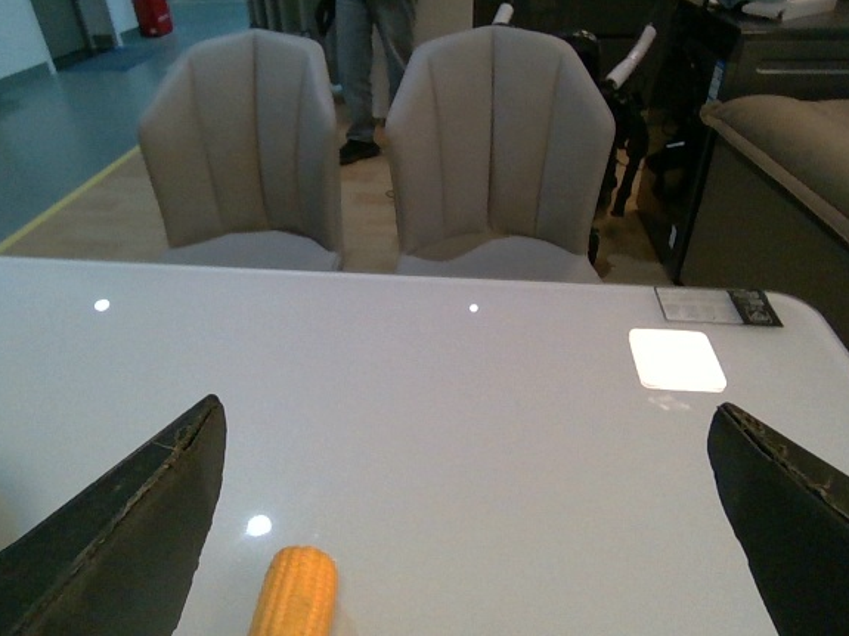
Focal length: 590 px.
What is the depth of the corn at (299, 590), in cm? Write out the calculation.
Actual span: about 4.9 cm
Edges: (262, 590), (337, 590)
Apparent span = 337 - 262 = 75 px
Distance = focal length * actual span / apparent span = 590 * 4.9 / 75 = 38.5 cm
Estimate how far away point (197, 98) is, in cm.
115.3
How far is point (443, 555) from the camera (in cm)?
45.5
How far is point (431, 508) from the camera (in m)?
0.494
